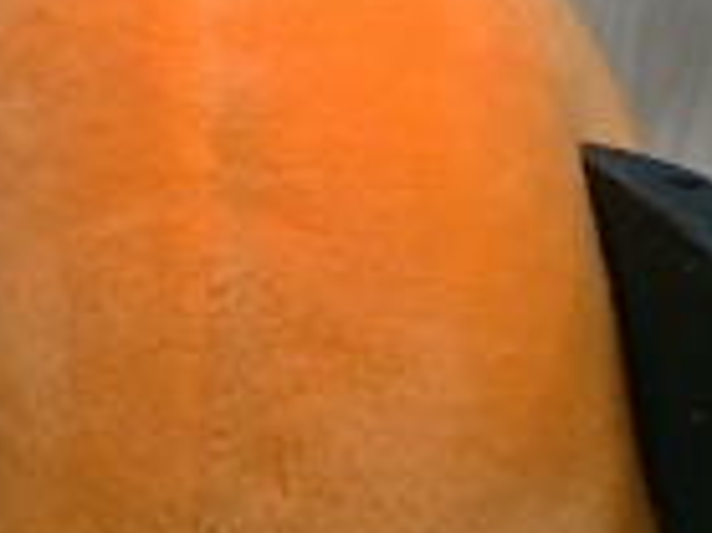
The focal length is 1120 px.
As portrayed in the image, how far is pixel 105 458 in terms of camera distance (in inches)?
2.91

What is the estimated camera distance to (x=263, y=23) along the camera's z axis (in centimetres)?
8.6

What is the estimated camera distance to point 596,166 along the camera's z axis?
9.9 centimetres

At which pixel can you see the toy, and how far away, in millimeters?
(207, 171), 80 millimeters

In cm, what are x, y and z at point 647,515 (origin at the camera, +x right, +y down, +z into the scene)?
(2.1, 1.8, 9.0)

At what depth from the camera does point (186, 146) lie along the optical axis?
81 millimetres

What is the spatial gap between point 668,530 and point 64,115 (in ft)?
0.179

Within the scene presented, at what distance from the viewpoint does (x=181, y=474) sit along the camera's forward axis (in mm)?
74

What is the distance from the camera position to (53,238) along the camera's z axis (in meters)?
0.079

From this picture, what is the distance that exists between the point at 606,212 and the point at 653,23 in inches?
7.45

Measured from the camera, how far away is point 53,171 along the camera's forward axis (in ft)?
0.266

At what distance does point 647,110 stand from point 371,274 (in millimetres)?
184

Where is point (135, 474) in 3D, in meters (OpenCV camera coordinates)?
(-0.015, 0.014, 0.074)

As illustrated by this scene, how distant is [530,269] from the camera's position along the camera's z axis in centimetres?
8.8

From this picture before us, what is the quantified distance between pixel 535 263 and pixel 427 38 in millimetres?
20
